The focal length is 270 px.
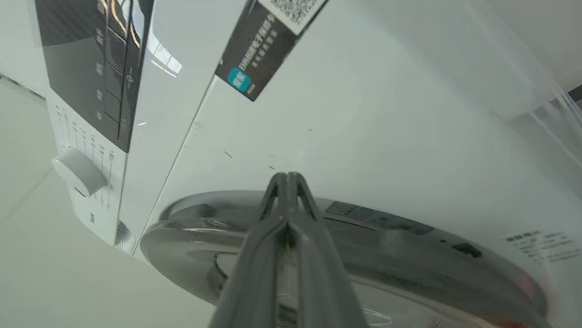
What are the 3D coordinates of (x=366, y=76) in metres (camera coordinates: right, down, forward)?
(0.038, -0.044, 0.138)

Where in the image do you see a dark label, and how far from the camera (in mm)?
(272, 31), 137 mm

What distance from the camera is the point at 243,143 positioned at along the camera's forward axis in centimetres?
19.8

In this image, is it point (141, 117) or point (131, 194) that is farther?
point (131, 194)

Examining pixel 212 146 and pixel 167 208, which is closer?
pixel 212 146

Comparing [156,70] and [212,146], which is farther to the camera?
[212,146]

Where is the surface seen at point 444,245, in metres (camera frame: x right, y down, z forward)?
(0.116, 0.062, 0.205)

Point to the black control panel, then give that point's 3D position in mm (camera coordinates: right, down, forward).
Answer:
[96,49], at (-139, -82, 185)

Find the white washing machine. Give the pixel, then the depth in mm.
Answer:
(373, 125), 154 mm

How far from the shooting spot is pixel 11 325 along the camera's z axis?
738 millimetres

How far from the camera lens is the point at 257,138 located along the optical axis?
0.190 m

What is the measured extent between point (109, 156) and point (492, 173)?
1.074 feet

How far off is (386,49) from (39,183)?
1386 mm

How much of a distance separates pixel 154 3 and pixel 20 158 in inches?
52.37

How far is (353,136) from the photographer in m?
0.163

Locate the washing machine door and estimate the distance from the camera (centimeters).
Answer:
(400, 266), 18.0 centimeters

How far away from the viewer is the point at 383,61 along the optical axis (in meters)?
0.133

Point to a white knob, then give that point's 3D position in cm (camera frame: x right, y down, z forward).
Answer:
(78,172), at (-23.6, 0.9, 28.8)

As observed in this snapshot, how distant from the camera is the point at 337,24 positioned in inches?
5.00

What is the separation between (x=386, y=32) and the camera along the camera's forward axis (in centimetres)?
12.6

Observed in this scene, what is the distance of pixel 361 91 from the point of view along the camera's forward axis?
14.3 cm

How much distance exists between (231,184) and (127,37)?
0.131 meters
